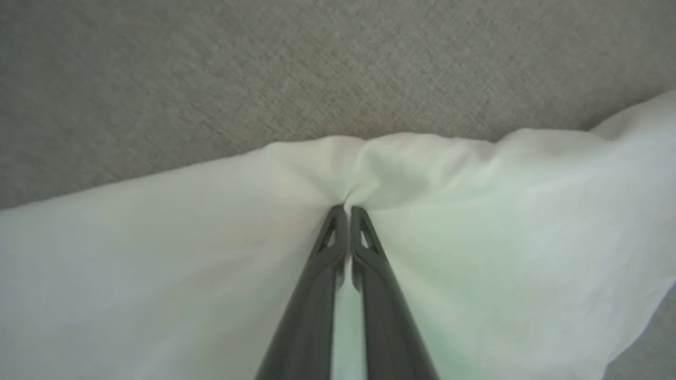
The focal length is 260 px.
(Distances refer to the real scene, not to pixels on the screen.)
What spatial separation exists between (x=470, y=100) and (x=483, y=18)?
0.095 ft

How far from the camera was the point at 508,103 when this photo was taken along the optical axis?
0.320 feet

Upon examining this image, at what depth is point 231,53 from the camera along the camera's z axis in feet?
0.27

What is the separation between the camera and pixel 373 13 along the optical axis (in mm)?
84

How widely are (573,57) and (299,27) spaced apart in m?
0.11

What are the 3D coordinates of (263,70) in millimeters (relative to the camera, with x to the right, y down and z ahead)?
(-24, -38, 84)

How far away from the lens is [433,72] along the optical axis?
90 millimetres

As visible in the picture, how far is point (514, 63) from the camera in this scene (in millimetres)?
95

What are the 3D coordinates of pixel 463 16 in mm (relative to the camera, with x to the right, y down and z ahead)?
(45, -61, 90)

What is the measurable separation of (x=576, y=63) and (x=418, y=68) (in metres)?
0.07

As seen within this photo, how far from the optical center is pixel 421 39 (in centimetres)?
8.7

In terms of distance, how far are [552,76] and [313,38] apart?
93 mm

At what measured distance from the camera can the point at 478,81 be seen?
3.68 inches

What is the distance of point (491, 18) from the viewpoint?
92 mm

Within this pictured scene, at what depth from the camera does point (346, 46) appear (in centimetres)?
8.5

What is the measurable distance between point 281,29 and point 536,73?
9.5 centimetres

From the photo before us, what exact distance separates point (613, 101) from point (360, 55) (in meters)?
0.11

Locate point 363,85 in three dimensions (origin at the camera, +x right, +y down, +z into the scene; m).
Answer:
(0.009, -0.035, 0.089)
